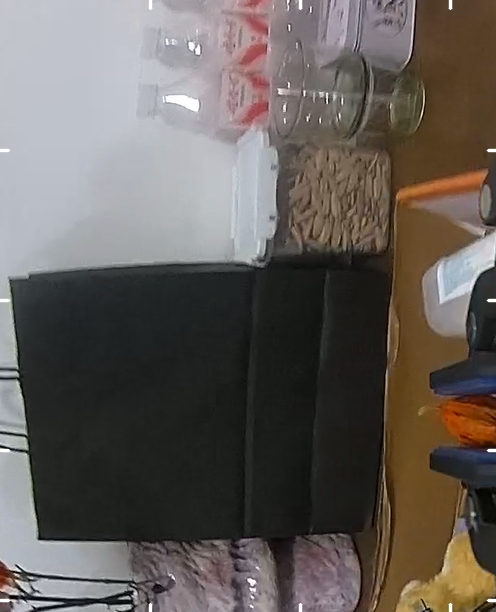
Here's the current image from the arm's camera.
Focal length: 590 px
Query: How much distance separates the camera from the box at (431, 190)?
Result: 30.2 centimeters.
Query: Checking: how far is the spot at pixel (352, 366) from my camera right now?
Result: 51.6 centimeters.
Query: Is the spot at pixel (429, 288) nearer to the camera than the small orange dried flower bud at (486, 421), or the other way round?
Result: The small orange dried flower bud at (486, 421).
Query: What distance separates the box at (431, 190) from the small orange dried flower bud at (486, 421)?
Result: 21.4 centimeters.
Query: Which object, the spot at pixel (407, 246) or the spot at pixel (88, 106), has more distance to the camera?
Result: The spot at pixel (88, 106).
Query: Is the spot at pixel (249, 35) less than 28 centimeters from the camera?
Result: Nope.
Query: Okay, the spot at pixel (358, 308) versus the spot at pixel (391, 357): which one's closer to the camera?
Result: The spot at pixel (391, 357).
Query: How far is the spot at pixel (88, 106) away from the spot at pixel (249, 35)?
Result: 17.1 centimeters.
